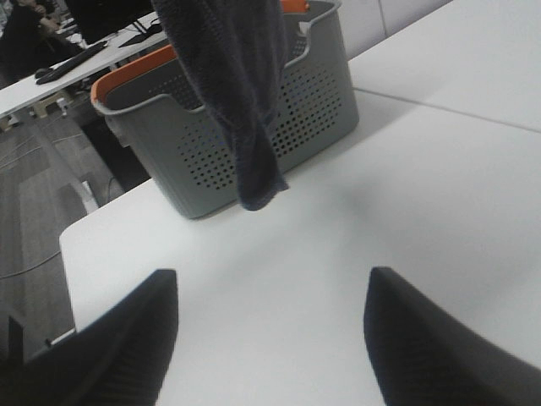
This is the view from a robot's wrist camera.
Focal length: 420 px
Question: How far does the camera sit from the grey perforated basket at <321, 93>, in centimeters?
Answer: 59.8 centimeters

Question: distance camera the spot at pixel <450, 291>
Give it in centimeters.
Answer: 38.3 centimeters

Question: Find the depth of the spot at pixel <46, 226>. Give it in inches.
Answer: 86.2 inches

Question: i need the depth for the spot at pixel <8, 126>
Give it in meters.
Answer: 3.822 meters

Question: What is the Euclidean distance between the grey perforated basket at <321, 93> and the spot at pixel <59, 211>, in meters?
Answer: 2.080 meters

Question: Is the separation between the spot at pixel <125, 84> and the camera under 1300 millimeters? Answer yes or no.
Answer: Yes

